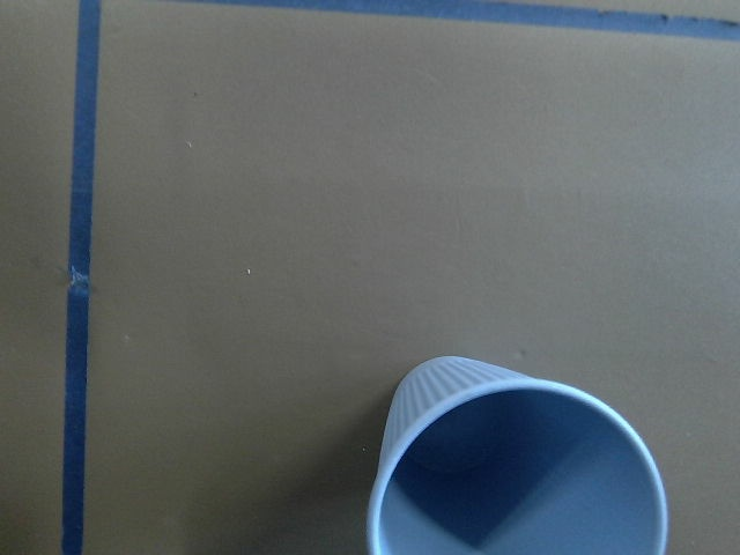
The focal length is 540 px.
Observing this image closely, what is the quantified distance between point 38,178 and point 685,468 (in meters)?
0.332

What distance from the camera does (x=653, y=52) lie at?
0.827 feet

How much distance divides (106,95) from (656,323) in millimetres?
276

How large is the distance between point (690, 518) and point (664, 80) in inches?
8.28

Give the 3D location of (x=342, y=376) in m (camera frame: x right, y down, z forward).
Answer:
(-0.013, 0.045, 0.251)

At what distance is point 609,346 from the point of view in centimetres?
25.5

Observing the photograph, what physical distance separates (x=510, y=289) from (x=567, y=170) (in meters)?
0.062

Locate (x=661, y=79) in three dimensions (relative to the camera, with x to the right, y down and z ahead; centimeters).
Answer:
(13.7, -9.5, 25.3)

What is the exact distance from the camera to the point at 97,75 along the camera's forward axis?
0.243m

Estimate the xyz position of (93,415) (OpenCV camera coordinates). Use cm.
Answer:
(-12.8, 6.2, 24.7)

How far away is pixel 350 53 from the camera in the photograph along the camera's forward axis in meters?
0.247

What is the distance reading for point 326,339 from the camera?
0.250 metres

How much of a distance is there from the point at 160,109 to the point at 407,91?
0.371ft

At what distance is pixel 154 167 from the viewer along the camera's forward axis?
0.245m

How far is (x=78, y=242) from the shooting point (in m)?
0.245

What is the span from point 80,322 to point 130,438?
0.058 metres

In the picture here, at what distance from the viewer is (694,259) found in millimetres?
255

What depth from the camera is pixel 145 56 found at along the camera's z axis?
9.59 inches
